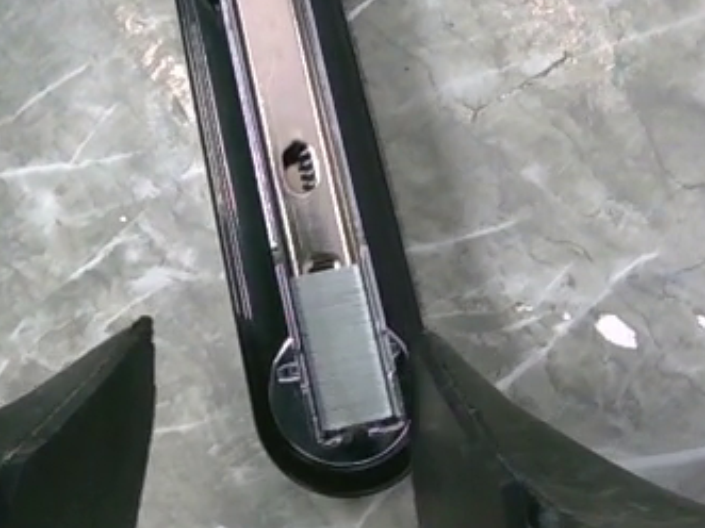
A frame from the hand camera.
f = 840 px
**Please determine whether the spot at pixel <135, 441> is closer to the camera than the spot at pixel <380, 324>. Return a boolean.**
true

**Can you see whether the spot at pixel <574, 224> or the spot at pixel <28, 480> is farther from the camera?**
spot at pixel <574, 224>

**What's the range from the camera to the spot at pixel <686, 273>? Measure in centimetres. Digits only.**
16.1

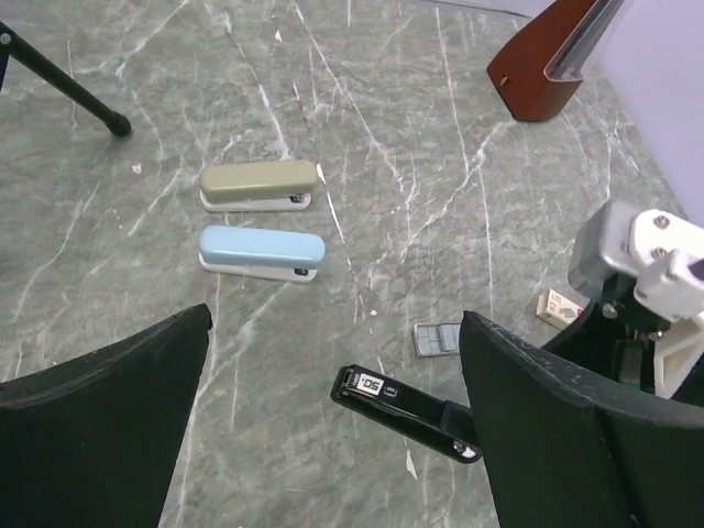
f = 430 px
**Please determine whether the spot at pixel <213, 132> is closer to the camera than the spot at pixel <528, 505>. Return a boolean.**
false

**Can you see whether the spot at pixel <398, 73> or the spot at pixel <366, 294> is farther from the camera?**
spot at pixel <398, 73>

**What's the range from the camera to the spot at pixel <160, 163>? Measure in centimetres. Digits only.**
40.3

